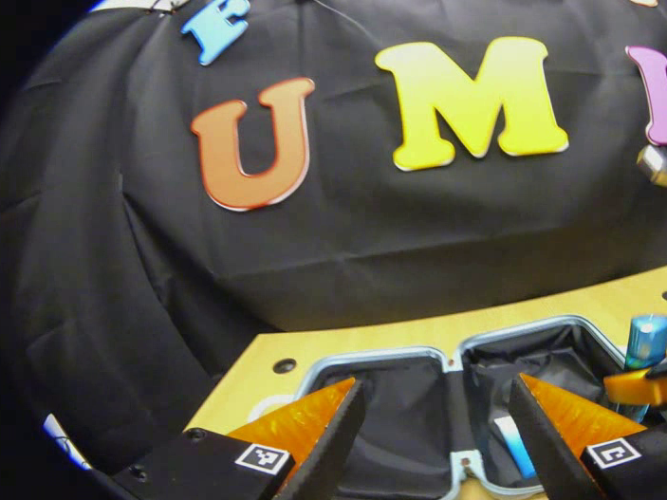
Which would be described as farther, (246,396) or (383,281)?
(383,281)

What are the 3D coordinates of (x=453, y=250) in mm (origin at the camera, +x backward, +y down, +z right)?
(-513, 2, 215)

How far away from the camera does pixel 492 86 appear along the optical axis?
407mm

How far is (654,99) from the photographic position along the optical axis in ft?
0.890

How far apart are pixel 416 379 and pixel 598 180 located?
1.693ft

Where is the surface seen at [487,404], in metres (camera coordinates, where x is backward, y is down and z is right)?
(-0.297, 0.226, 0.175)

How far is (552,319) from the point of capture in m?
0.336

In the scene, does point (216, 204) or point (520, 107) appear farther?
point (216, 204)

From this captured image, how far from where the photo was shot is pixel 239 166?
1.984 ft

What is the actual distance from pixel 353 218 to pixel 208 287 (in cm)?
41.9

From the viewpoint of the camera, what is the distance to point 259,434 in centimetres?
9.3

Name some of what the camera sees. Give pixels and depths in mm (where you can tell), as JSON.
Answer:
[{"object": "blue-and-white tube", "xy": [515, 447]}, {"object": "blue bottle", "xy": [648, 341]}, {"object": "wooden table", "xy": [261, 383], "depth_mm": 487}]

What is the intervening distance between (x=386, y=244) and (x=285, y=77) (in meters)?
0.449

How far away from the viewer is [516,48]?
0.368 meters

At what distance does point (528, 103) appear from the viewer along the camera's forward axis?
394 millimetres

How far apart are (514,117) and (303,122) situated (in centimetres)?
39.6

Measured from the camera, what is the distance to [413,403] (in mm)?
315

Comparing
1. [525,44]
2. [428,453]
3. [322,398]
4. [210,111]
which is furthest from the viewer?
[210,111]
